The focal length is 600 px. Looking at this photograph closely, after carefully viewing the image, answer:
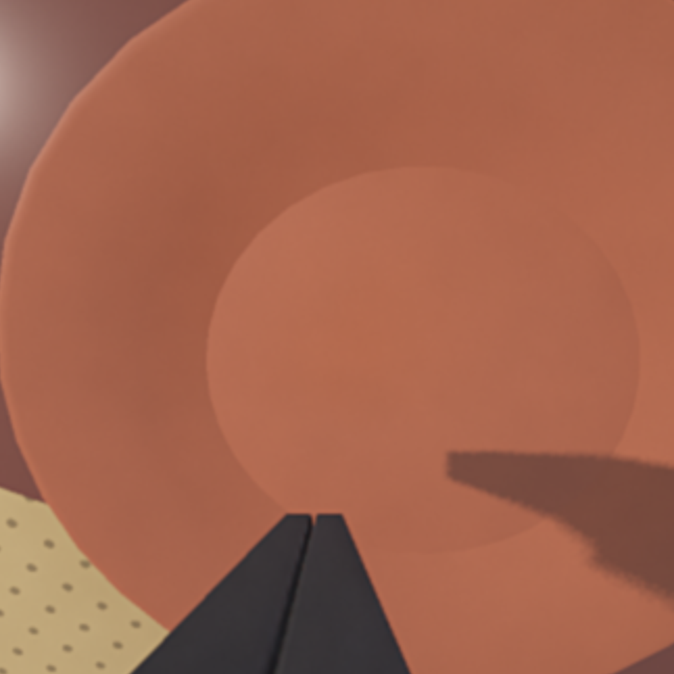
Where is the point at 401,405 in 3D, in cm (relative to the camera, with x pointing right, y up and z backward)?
(2.0, -2.1, -18.0)

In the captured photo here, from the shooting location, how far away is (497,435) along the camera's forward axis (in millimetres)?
179

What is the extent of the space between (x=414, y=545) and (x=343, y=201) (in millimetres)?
117

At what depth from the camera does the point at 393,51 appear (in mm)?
130

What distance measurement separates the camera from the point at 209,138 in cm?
14.5

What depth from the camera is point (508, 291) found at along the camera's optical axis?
0.527 feet

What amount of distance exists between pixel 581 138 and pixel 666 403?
0.08 meters

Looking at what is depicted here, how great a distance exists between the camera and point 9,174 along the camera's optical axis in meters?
0.17

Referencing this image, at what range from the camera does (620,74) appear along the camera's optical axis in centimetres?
12.3

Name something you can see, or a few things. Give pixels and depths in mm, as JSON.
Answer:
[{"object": "plate", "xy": [437, 305], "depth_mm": 165}]

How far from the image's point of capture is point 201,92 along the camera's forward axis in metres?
0.14

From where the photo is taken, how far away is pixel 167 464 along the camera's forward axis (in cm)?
19.1

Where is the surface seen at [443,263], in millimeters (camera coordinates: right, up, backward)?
(29, 20, -160)
